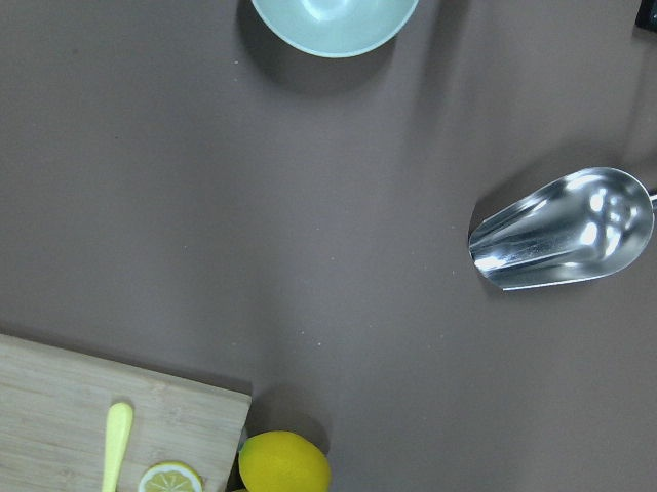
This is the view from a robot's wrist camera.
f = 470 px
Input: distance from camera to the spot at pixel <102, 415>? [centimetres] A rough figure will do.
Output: 43 centimetres.
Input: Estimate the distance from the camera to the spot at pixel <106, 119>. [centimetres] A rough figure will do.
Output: 40 centimetres.
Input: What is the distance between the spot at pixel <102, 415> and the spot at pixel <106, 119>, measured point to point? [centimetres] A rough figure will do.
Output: 26 centimetres.
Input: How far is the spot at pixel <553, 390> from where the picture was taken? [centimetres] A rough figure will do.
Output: 48 centimetres.
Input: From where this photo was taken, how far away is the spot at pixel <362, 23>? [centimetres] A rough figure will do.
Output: 39 centimetres.
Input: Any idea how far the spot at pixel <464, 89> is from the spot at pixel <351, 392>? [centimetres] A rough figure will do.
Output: 30 centimetres.
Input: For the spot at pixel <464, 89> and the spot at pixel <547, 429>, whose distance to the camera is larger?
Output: The spot at pixel <547, 429>.
